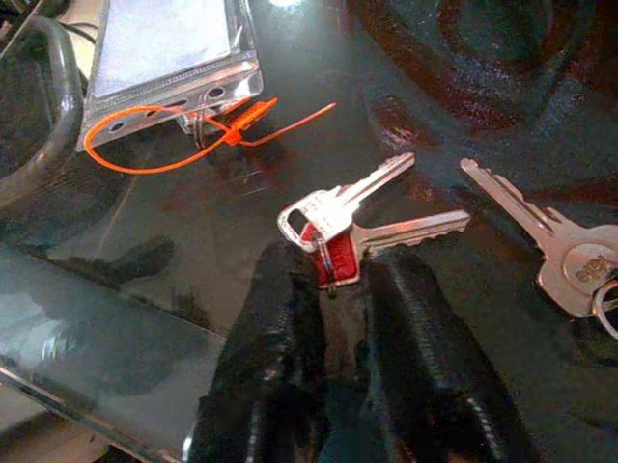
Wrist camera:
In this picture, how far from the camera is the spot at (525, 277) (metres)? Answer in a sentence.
From the lens, the spot at (525, 277) is about 0.103 m away.

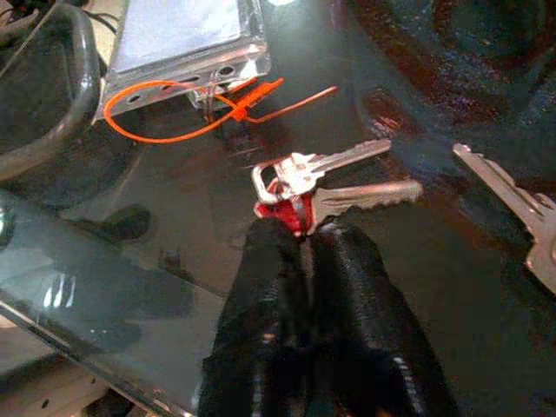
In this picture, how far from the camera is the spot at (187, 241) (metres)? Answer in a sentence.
From the lens, the spot at (187, 241) is about 0.130 m away.

